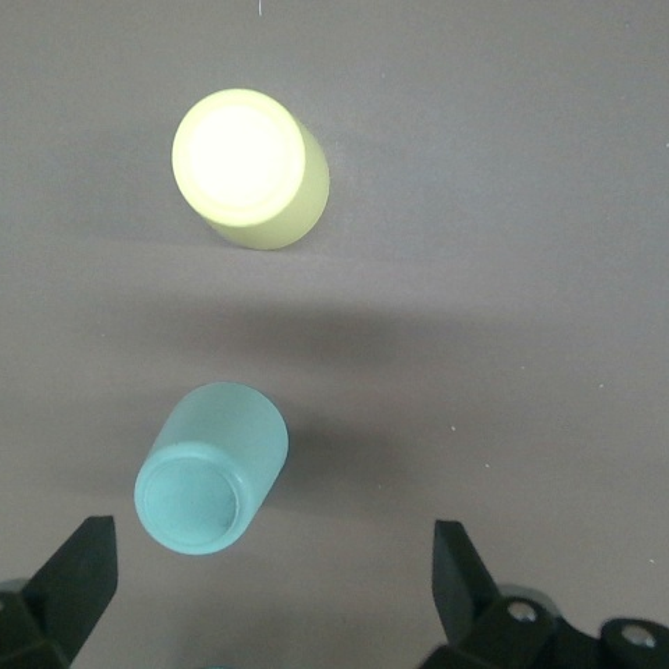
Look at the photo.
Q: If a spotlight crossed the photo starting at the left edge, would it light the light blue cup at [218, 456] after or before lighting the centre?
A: before
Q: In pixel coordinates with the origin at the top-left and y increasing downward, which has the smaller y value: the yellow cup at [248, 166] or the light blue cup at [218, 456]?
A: the yellow cup
